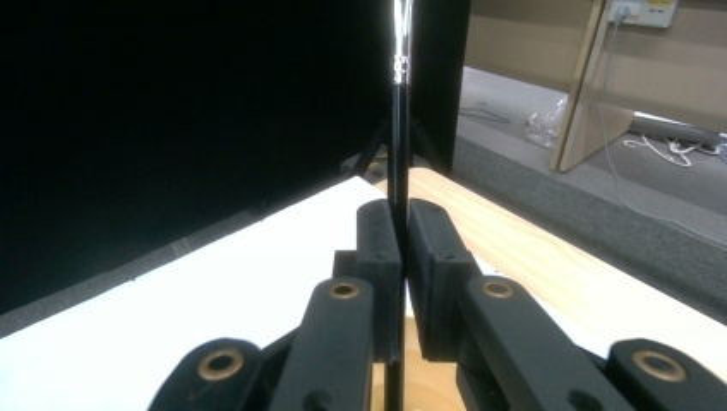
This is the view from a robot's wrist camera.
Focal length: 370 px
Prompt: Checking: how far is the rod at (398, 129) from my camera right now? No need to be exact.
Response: 4 inches

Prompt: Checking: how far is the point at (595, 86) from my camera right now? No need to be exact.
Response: 55 inches

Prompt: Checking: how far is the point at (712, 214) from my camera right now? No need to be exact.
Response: 55 inches

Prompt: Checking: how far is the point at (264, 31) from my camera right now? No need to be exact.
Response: 38 inches

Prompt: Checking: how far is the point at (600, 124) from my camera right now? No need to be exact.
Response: 64 inches

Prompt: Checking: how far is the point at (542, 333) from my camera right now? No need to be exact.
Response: 2 inches

